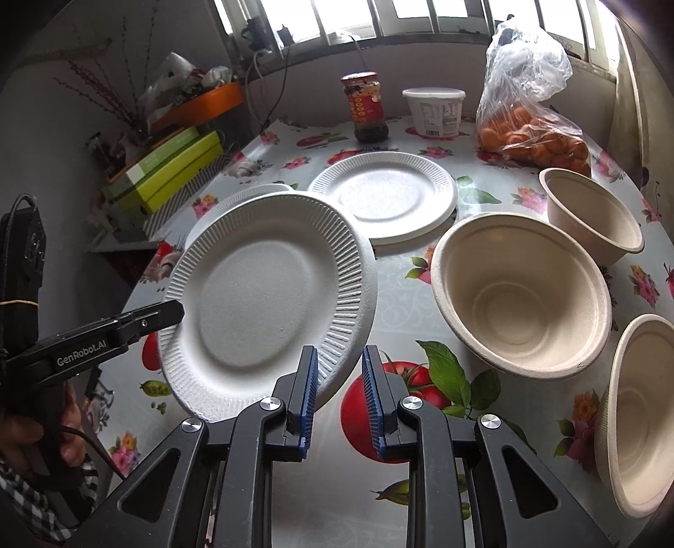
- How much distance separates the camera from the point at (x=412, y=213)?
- It's 25.7 cm away.
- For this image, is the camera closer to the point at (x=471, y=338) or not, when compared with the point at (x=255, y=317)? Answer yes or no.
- Yes.
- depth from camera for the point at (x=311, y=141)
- Depth: 52.7 cm.
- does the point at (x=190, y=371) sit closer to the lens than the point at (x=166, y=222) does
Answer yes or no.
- Yes.
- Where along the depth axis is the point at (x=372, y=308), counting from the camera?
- Depth: 13.1 cm.
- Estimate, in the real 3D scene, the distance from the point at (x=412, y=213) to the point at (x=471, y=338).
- It comes to 17.5 cm.
